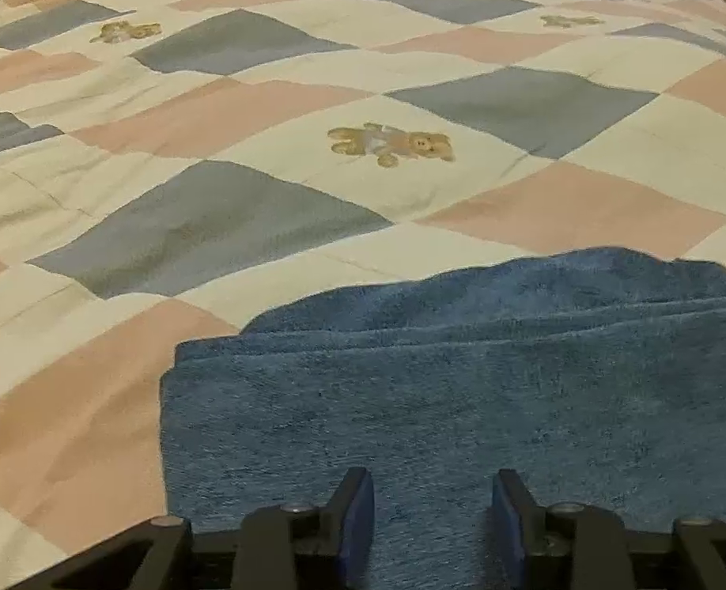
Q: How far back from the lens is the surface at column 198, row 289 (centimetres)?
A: Close to 27.9 centimetres.
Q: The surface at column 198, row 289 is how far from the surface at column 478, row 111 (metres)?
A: It comes to 0.266 metres.
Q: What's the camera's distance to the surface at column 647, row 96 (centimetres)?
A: Roughly 45.3 centimetres.
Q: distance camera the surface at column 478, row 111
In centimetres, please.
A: Roughly 43.4 centimetres.
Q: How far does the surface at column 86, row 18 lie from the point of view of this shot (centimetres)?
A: That's 57.7 centimetres.
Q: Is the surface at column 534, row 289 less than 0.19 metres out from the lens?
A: No
